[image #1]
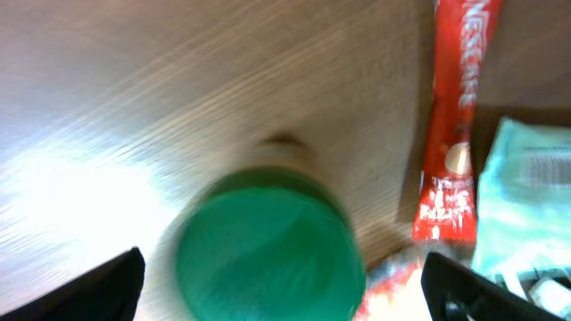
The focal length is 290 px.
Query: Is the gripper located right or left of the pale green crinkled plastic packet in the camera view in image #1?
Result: left
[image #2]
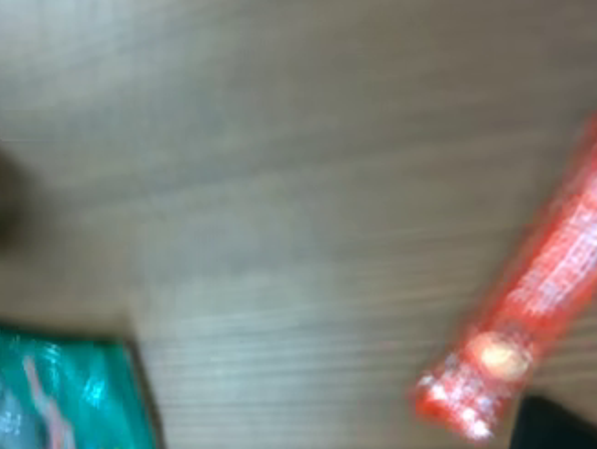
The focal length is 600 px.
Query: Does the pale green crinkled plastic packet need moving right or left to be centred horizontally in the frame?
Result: right
